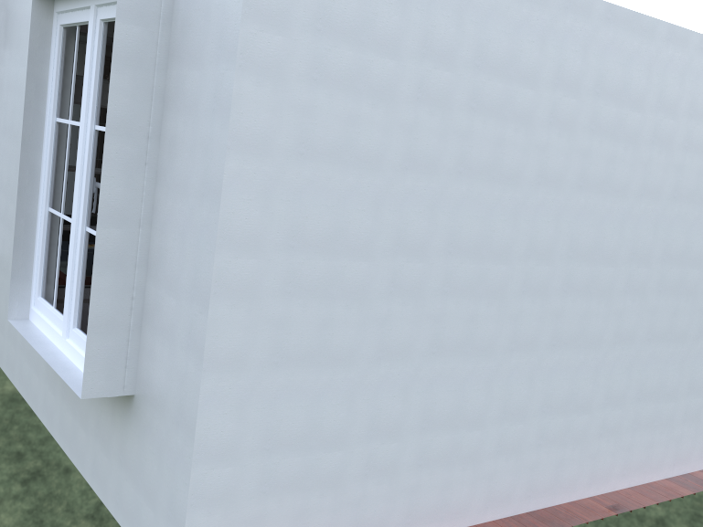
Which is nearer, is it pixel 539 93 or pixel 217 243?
pixel 217 243

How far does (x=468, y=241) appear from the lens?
416 cm

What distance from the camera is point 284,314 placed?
3.60m

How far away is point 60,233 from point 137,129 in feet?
4.31

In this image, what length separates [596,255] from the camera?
4.79 m

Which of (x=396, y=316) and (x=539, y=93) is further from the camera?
(x=539, y=93)

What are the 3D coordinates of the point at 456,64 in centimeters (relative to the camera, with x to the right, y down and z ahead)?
(51, -96, 388)

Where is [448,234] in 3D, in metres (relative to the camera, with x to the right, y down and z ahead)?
(0.49, -0.15, 4.07)

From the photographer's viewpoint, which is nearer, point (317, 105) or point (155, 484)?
point (317, 105)

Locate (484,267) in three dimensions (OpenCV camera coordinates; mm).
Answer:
(705, 19, 4266)

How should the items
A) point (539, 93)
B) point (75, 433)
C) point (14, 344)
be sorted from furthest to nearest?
point (14, 344) > point (75, 433) > point (539, 93)

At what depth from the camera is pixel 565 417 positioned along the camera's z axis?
4.92 meters

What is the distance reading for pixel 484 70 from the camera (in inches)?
157

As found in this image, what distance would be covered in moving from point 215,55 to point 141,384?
5.37 ft

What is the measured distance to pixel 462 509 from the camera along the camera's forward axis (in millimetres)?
4538

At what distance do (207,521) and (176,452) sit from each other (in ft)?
1.09

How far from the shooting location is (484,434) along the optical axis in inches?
178

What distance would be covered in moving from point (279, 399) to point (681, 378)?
3241mm

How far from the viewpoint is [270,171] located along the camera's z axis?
3418 millimetres

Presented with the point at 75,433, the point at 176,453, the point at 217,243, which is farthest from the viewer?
the point at 75,433

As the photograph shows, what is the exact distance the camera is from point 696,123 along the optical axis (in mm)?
5106

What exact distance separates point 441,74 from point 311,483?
2048 mm

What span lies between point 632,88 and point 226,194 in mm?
2647
